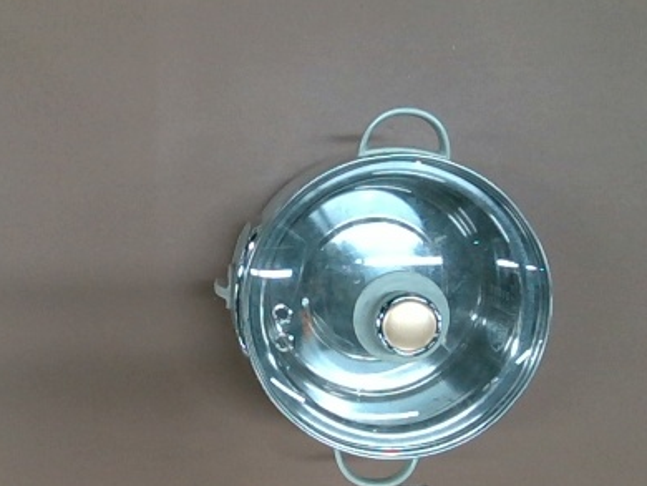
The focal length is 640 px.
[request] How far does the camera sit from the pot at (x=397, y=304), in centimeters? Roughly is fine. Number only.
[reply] 46
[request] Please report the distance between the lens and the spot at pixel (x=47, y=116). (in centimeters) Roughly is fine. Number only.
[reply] 59
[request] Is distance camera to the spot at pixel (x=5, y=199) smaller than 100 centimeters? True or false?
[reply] True
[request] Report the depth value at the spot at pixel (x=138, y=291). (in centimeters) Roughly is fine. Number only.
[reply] 62
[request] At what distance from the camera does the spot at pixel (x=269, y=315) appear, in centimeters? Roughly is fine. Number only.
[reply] 51
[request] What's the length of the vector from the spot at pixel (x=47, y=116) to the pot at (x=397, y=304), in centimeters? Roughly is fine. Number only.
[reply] 38
